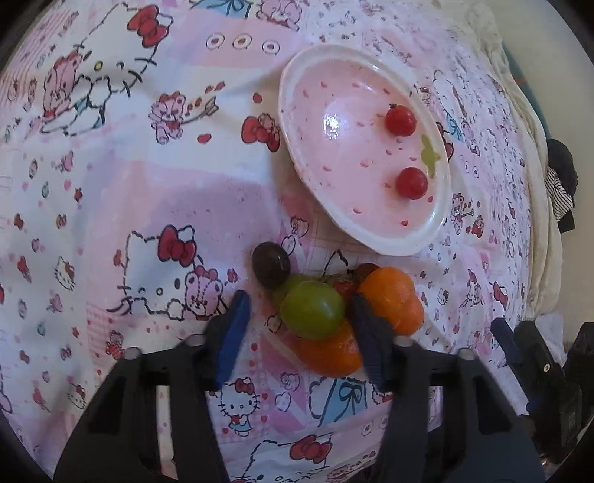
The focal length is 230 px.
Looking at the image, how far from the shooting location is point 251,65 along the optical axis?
130 mm

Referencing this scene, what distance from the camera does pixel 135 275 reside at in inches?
3.81

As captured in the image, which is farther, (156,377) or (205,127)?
(205,127)

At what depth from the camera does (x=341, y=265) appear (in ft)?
0.567

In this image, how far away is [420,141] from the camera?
213 mm

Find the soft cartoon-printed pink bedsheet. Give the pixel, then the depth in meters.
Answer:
[148, 186], 0.099 meters

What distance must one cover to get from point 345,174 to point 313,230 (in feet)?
0.180

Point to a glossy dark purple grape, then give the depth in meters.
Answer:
(270,263), 0.130 meters

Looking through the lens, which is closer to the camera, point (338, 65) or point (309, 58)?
point (309, 58)

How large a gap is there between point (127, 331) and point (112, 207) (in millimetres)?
69

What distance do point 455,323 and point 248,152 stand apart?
0.283m

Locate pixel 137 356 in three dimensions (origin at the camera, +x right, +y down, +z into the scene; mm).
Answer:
(-61, 45, 62)

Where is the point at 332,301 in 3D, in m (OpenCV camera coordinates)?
(0.017, 0.030, 0.106)

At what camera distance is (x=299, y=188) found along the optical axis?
0.147 meters

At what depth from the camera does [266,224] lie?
0.136m

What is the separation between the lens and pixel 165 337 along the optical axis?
10.5 centimetres

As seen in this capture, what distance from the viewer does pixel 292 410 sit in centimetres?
11.5

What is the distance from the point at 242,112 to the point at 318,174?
0.068 meters

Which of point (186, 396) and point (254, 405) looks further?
point (254, 405)

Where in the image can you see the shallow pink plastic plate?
(355, 222)
